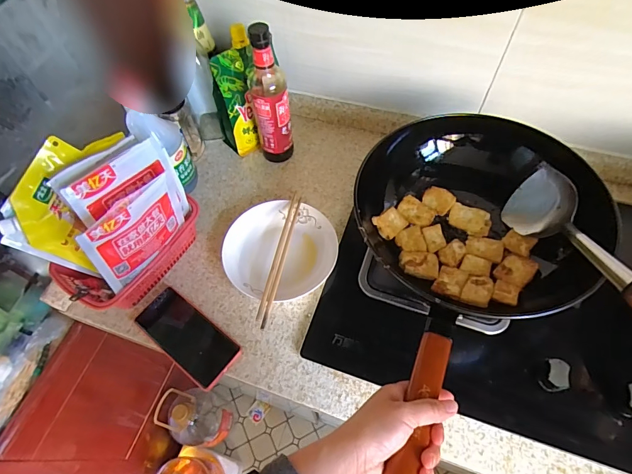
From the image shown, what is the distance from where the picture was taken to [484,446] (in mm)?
479

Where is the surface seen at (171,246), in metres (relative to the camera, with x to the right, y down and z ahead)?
(-0.220, 0.014, 0.566)

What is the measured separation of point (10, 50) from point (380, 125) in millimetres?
572

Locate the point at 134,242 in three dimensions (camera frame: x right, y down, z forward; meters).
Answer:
(-0.241, 0.007, 0.495)

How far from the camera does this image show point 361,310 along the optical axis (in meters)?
0.690

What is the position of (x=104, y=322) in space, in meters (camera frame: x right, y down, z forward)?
(-0.325, 0.132, 0.566)

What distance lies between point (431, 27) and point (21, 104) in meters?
0.622

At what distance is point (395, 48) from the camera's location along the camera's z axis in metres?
0.668

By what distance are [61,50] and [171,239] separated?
0.291 metres

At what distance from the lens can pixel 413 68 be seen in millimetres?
678

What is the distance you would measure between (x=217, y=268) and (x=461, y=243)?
37.9cm

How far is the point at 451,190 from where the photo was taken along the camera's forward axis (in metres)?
0.594

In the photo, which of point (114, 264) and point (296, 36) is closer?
point (114, 264)

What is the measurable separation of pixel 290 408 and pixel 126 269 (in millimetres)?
873

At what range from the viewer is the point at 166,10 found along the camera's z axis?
639mm

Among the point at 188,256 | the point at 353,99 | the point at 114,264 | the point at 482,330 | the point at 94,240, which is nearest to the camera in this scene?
the point at 94,240

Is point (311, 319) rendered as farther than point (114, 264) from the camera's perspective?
Yes

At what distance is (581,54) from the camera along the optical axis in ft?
1.973

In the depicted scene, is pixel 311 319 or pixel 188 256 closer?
pixel 311 319

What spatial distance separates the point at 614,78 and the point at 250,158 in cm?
61.3

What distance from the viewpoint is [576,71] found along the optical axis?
0.617 meters

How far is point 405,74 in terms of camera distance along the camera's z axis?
0.687 m

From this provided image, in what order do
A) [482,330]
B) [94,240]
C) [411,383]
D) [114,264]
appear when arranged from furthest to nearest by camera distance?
[482,330]
[114,264]
[94,240]
[411,383]
